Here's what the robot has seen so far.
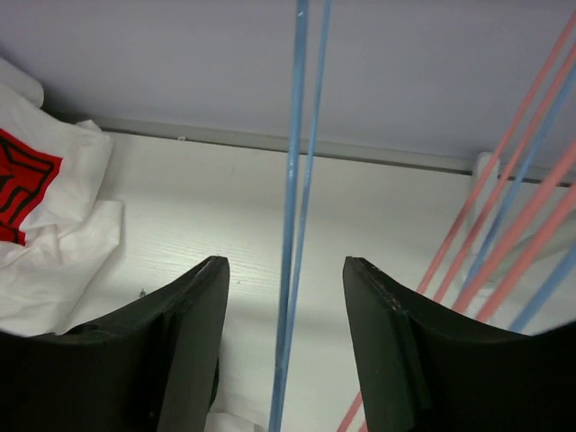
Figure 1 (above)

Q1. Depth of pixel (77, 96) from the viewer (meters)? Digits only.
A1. 0.586

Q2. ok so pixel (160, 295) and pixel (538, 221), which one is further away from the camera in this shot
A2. pixel (538, 221)

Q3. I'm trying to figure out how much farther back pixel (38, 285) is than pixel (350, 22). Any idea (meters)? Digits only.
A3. 0.118

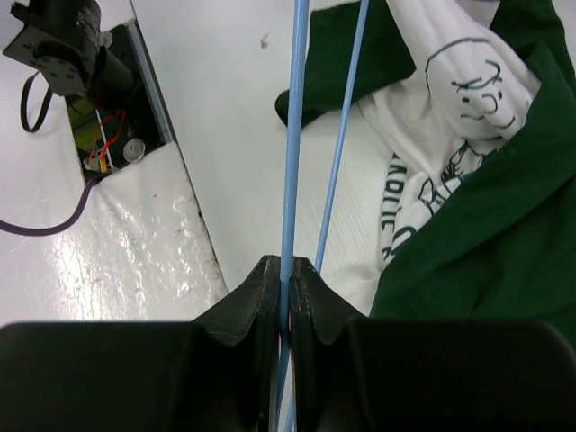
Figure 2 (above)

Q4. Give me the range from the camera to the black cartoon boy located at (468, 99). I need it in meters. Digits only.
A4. 0.249

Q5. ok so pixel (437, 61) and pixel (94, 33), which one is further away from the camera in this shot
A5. pixel (94, 33)

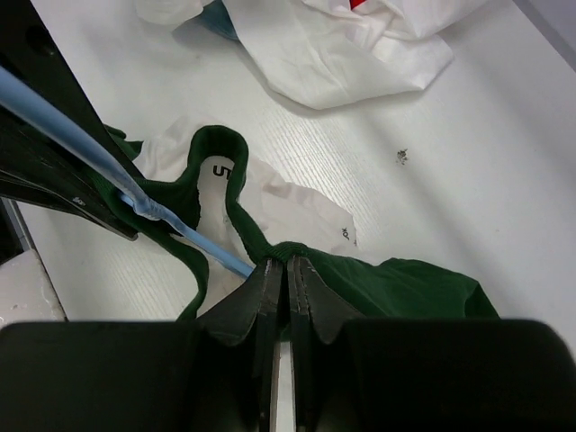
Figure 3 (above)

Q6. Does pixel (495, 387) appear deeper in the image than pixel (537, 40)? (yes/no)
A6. No

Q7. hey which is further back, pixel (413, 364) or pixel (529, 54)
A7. pixel (529, 54)

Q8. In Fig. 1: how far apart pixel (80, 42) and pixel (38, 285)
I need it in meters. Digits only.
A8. 0.331

